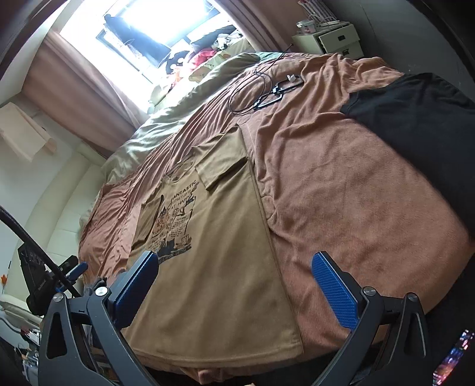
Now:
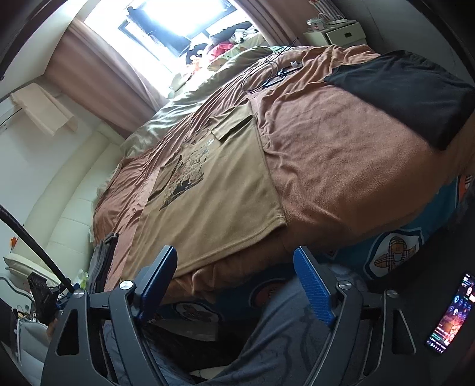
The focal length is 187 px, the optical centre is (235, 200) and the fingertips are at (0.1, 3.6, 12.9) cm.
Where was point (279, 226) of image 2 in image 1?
[296, 356]
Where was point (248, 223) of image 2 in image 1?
[257, 338]
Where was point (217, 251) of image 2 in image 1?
[222, 359]
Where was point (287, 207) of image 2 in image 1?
[304, 327]
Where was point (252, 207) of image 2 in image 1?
[259, 318]
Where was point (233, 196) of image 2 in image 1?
[233, 295]
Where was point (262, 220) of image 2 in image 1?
[273, 339]
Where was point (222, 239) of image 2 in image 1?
[226, 348]
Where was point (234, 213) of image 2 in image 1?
[237, 320]
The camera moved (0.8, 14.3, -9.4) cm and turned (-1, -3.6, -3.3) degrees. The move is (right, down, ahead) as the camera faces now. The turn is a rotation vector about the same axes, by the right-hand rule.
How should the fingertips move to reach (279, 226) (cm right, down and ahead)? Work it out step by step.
In image 1: (296, 356)
Lens distortion: too large to triangulate
Depth by eye ~ 26.3 cm
Right of the camera ~ 6.3 cm
Down from the camera ~ 3.8 cm
From the fingertips = (right, down, depth) - fingertips = (6.3, 3.8, 26.3) - (0.1, 3.6, 12.9) = (6.2, 0.2, 13.4) cm
Is that point where the fingertips would close? no
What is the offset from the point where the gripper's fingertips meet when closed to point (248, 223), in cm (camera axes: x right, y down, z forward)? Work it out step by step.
In image 1: (257, 338)
Lens distortion: too large to triangulate
Depth by eye ~ 29.4 cm
Right of the camera = (x - centre x) * depth / focal length = (248 - 235) * 29.4 / 187 = 2.0 cm
Down from the camera = (y - centre y) * depth / focal length = (223 - 200) * 29.4 / 187 = 3.6 cm
From the fingertips = (right, down, depth) - fingertips = (2.0, 3.6, 29.4) - (0.1, 3.6, 12.9) = (1.9, 0.0, 16.5) cm
Is that point where the fingertips would close? no
